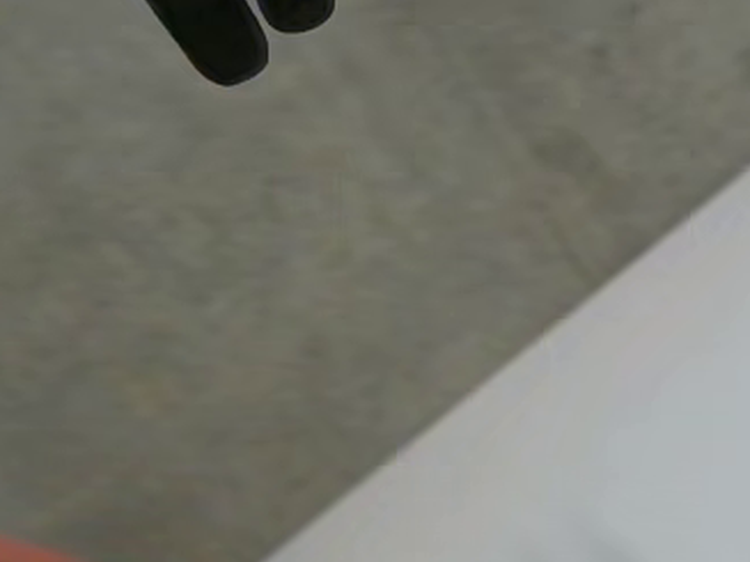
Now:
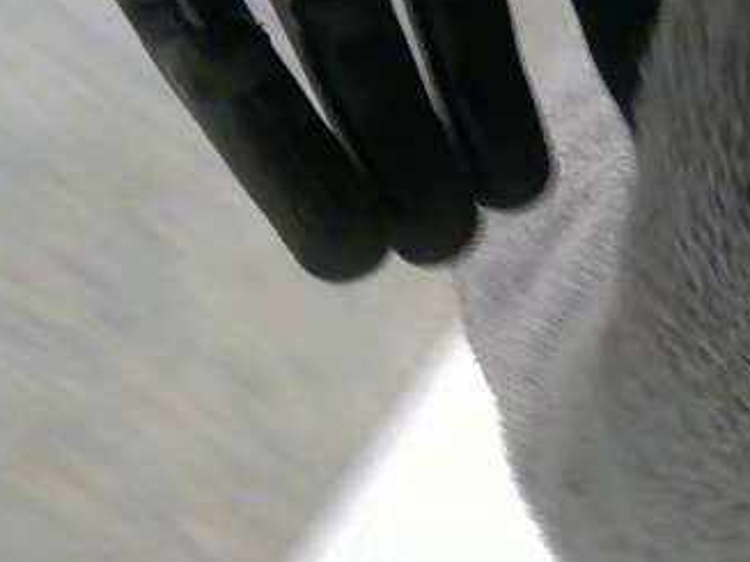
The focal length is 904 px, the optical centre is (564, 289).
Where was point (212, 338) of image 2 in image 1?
[302, 311]
